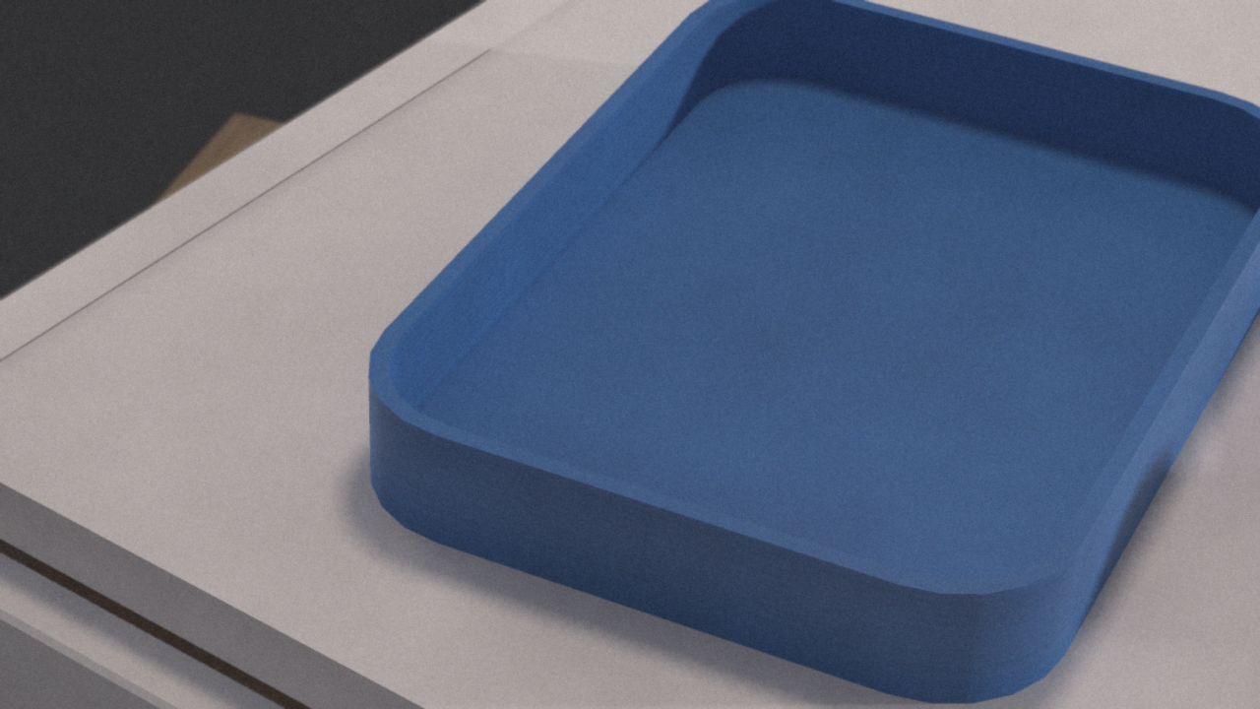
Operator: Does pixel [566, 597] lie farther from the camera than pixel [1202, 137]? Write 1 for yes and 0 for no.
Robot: 0
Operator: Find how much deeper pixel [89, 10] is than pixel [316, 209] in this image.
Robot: 240.2 cm
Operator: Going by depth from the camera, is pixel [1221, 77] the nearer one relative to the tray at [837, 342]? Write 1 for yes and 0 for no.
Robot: 0
